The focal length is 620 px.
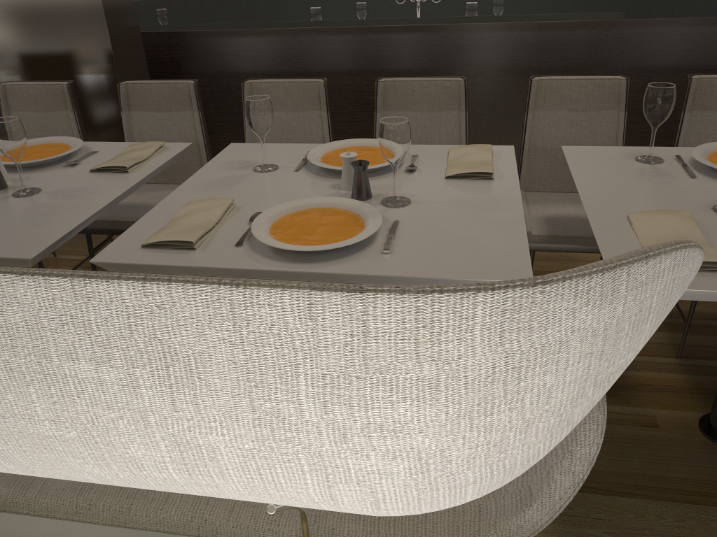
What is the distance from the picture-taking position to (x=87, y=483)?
1264mm

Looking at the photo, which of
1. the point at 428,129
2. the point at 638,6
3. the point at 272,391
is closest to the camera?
the point at 272,391

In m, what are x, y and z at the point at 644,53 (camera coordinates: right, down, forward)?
(1.48, -0.98, 3.21)

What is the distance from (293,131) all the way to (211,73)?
1.34 m

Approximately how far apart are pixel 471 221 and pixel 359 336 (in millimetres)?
979

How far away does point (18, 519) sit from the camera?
5.57 ft

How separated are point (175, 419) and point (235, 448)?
0.08 m

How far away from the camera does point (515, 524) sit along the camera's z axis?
1071 mm

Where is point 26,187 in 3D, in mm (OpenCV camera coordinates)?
(-1010, -169, 1885)

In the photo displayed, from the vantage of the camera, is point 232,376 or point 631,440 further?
point 631,440

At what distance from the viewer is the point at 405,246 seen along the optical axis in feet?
4.75

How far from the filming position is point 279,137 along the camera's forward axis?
8.58 ft

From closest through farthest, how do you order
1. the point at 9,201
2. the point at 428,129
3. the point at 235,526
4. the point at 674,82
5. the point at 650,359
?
1. the point at 235,526
2. the point at 9,201
3. the point at 650,359
4. the point at 428,129
5. the point at 674,82

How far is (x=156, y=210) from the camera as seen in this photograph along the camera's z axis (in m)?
1.72

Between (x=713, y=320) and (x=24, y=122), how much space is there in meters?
3.06

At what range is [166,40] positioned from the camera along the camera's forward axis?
3.63m

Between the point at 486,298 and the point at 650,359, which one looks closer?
the point at 486,298

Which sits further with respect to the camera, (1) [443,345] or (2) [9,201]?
(2) [9,201]

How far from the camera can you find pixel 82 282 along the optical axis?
67cm

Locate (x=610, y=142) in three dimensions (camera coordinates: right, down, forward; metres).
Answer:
(0.98, -0.39, 2.40)

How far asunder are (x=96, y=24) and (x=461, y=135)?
191cm

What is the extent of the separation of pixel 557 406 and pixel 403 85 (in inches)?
76.1

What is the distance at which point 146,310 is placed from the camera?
26.3 inches
